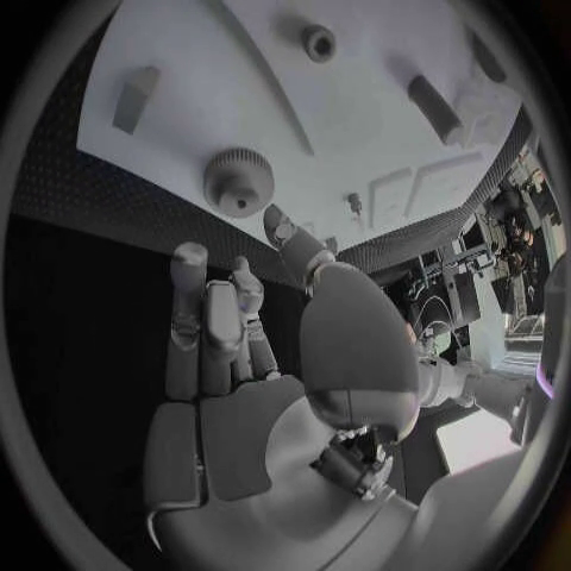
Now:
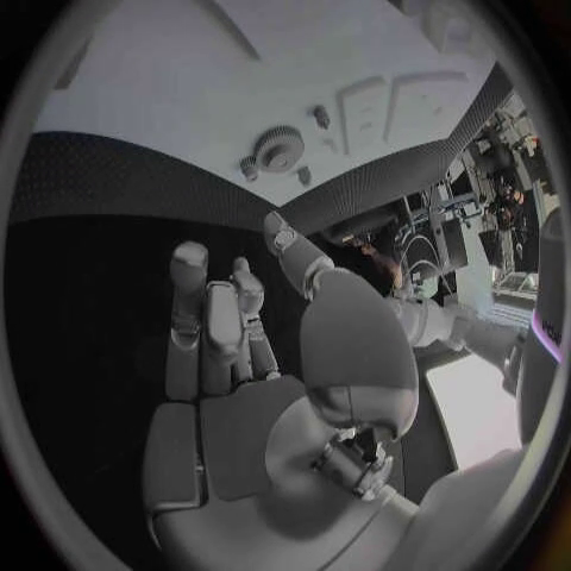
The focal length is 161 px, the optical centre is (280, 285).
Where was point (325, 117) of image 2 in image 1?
[358, 203]
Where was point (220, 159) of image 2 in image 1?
[261, 227]
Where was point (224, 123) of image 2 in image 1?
[271, 200]
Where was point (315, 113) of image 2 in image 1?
[350, 199]
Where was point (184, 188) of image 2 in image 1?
[223, 243]
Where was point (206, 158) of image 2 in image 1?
[249, 225]
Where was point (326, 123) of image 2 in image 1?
[359, 208]
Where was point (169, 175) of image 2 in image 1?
[212, 231]
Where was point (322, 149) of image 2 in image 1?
[350, 224]
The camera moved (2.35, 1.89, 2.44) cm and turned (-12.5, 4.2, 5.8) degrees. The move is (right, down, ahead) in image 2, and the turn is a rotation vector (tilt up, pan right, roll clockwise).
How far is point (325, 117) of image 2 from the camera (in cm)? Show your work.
Match in image 1: (358, 203)
Lens distortion: too large to triangulate
Depth by eye ≈ 12.4 cm
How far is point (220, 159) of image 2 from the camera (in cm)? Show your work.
Match in image 1: (261, 227)
Lens distortion: too large to triangulate
Depth by eye ≈ 16.0 cm
